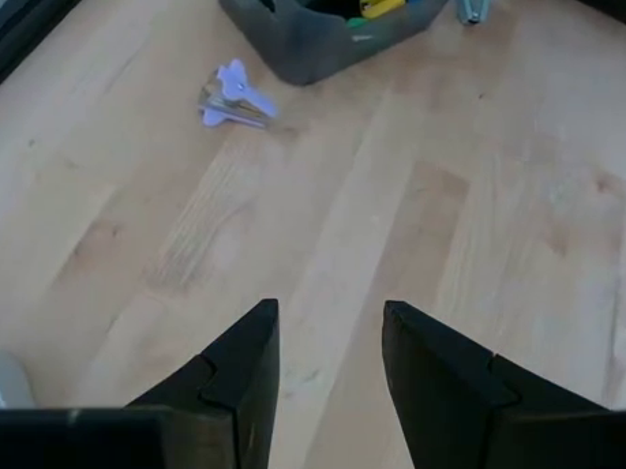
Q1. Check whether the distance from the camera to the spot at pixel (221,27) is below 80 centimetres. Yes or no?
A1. yes

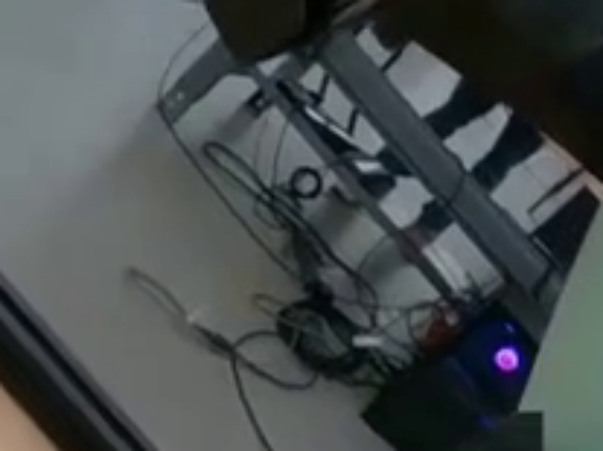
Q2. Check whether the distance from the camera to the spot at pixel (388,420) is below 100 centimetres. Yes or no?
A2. no

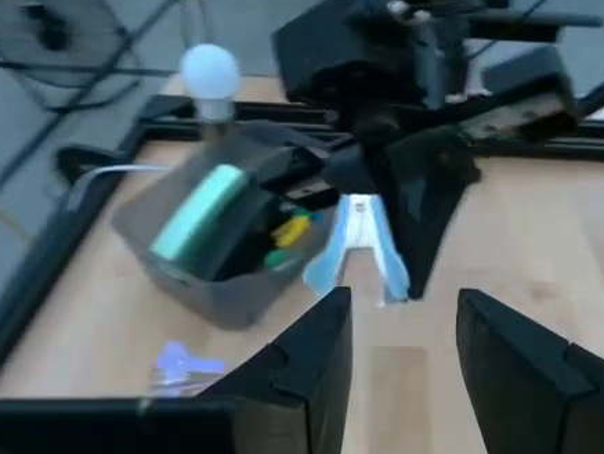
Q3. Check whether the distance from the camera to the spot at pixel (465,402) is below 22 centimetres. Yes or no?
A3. no

